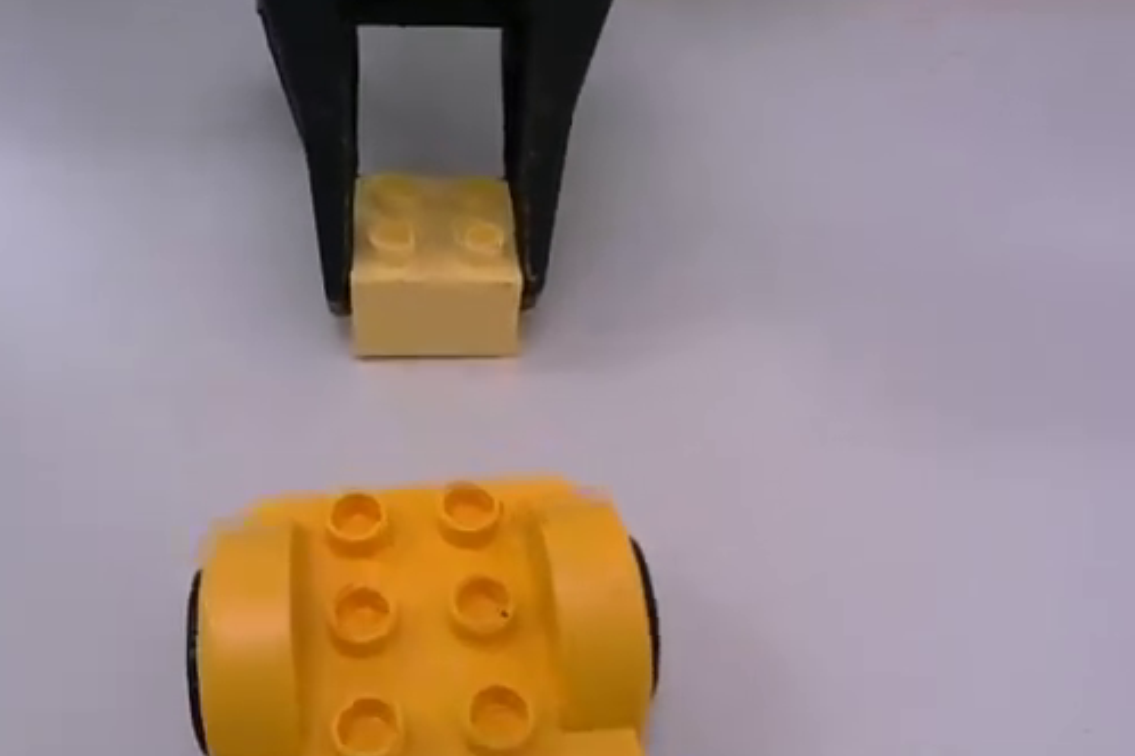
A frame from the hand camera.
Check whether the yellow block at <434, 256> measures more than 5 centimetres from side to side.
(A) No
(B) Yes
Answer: (A)
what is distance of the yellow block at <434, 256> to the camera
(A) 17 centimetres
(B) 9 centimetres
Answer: (A)
